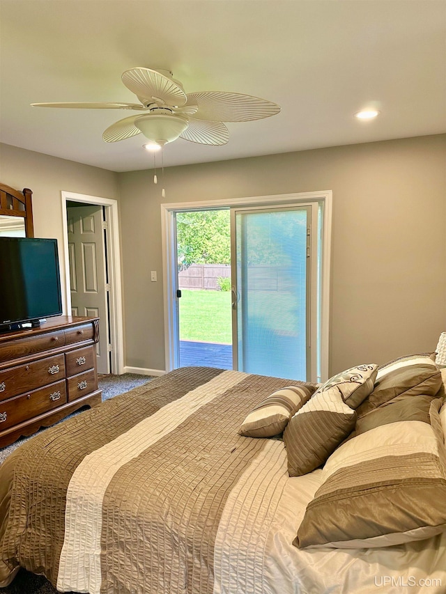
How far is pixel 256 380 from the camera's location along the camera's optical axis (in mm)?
2621

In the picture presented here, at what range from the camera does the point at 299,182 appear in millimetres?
3900

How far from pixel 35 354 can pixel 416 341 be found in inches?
132

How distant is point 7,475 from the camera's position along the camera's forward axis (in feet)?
5.43

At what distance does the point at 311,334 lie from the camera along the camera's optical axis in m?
4.01

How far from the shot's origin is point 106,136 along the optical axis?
93.0 inches

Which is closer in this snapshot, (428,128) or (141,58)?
(141,58)

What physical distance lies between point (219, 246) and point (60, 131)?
4845mm

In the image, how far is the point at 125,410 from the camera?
6.91ft

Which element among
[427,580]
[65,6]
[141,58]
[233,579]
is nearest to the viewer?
[427,580]

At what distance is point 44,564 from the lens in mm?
1522

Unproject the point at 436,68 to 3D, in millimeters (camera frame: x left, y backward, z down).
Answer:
(-1192, -2168, -1276)

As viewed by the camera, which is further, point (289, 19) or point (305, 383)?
point (305, 383)

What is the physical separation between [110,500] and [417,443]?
1.08 metres

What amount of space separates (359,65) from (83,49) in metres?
1.44

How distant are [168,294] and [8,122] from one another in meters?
2.37

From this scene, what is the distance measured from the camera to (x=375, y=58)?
6.66 feet

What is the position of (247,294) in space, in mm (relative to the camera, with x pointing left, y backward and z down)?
(-266, -4297, -23)

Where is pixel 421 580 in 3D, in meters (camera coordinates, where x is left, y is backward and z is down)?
(-0.52, -1.01, 0.74)

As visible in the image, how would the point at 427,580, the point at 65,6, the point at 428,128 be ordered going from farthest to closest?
the point at 428,128
the point at 65,6
the point at 427,580

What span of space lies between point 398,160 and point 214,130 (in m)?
2.04

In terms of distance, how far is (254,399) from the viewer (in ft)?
7.48

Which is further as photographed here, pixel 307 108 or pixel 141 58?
pixel 307 108
